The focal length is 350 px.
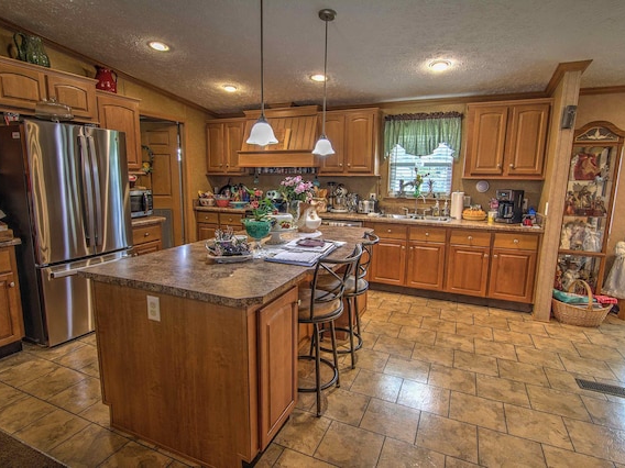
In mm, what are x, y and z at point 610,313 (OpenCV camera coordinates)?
(3187, 856, 3822)

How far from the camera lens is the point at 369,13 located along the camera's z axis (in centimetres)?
242

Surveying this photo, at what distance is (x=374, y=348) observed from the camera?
2.93 m

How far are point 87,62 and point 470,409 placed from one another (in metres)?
4.53

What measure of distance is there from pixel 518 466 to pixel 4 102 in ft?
13.5

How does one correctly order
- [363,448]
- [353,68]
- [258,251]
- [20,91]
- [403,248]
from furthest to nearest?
[403,248] > [353,68] > [20,91] > [258,251] > [363,448]

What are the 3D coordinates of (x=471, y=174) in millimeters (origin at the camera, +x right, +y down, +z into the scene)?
(1861, -703, 4135)

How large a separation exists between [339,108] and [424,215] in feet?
6.10

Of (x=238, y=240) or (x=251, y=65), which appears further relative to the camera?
(x=251, y=65)

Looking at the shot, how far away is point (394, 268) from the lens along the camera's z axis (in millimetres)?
4214

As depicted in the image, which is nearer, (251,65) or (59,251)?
(59,251)

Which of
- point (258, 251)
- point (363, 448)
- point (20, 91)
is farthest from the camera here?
point (20, 91)

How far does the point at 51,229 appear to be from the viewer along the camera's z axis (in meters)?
2.68

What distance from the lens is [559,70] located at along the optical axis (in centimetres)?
326

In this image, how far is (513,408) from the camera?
2.23m

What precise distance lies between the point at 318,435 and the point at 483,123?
144 inches

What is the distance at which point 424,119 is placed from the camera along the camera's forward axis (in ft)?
14.6

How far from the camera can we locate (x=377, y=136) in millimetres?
4539

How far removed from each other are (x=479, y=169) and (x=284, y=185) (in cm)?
262

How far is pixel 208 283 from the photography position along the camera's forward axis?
1583mm

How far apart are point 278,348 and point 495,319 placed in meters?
2.83

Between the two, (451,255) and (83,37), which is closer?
(83,37)

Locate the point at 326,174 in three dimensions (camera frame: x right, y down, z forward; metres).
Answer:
(0.18, -0.82, 4.76)
